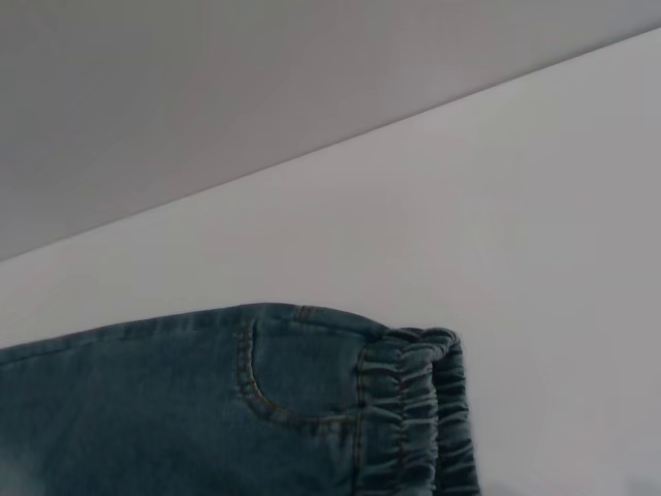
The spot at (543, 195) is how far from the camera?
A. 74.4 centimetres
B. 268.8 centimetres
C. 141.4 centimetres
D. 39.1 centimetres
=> D
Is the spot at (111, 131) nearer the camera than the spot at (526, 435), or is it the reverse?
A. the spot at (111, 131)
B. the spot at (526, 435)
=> B
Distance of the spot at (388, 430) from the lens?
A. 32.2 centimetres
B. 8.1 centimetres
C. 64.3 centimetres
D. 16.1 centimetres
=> A
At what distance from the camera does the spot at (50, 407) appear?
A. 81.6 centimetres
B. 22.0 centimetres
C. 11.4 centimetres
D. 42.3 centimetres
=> D
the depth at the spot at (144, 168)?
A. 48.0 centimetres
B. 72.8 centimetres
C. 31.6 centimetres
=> A
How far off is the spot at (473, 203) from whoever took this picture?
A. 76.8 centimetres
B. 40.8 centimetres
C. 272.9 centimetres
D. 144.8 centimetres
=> B
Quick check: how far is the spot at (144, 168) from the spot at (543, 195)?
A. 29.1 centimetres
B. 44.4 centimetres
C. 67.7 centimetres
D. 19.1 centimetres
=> A
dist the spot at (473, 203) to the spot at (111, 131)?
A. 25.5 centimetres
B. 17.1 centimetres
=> A
